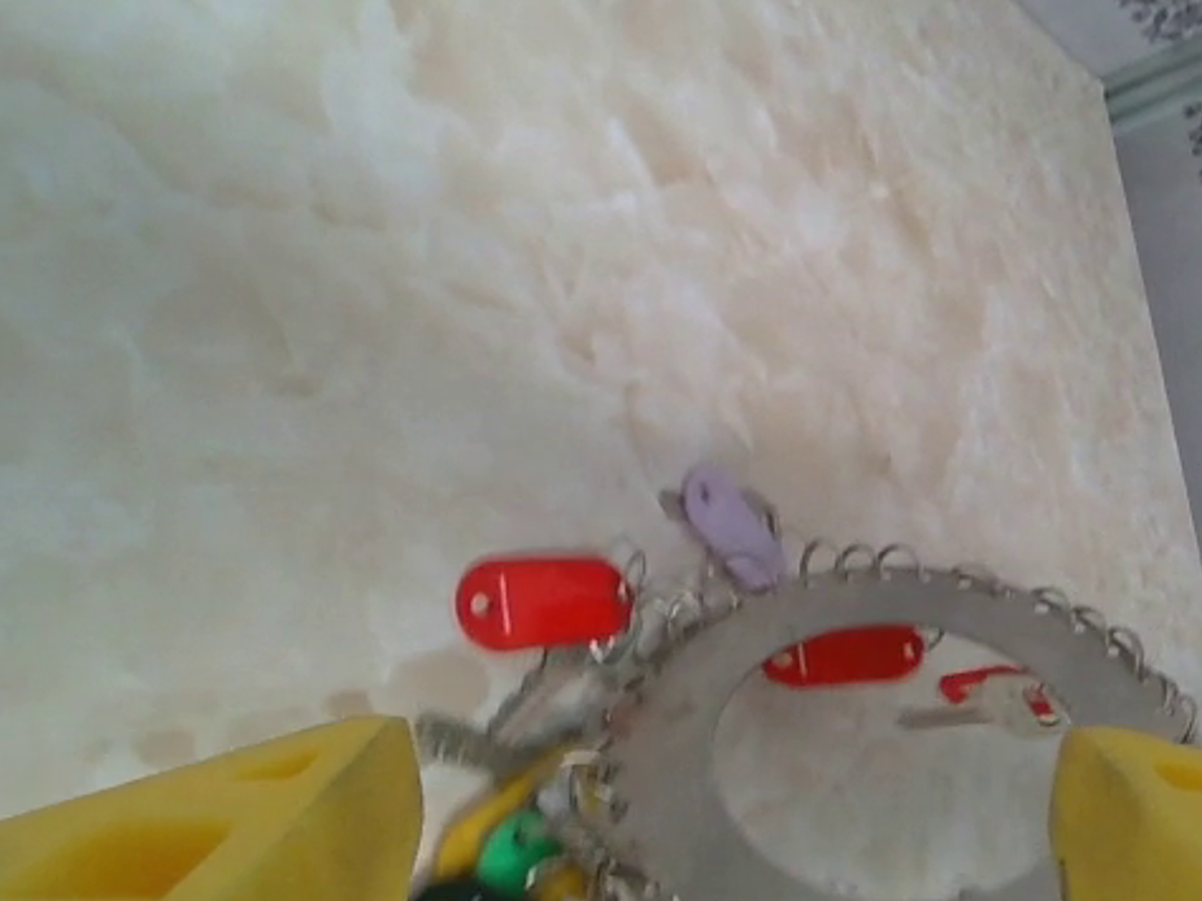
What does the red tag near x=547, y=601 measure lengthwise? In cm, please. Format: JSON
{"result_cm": 4.4}
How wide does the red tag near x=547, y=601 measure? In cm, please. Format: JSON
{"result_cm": 2.1}
